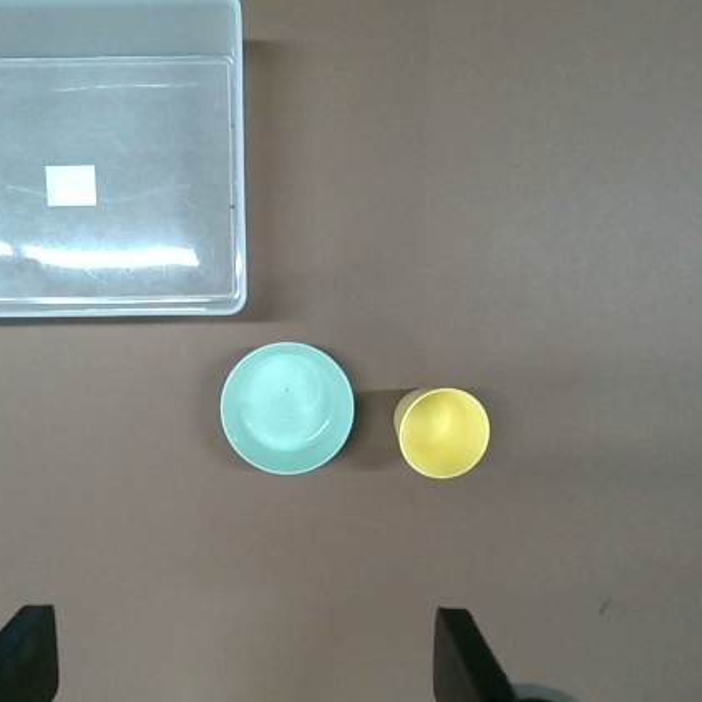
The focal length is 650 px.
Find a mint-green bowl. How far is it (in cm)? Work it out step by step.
Location: (286, 395)
Endpoints: (221, 408), (354, 408)
Apparent size = 354 - 221 = 133 px
Actual size ≈ 12.5 cm
Depth = focal length * actual size / apparent size = 650 * 12.5 / 133 = 61.1 cm
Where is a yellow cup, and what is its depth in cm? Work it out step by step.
Location: (440, 422)
Endpoints: (397, 433), (488, 433)
Apparent size = 488 - 397 = 91 px
Actual size ≈ 7.7 cm
Depth = focal length * actual size / apparent size = 650 * 7.7 / 91 = 55.0 cm
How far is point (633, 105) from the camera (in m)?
0.585
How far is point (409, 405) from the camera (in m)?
0.551
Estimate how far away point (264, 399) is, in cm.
62.1
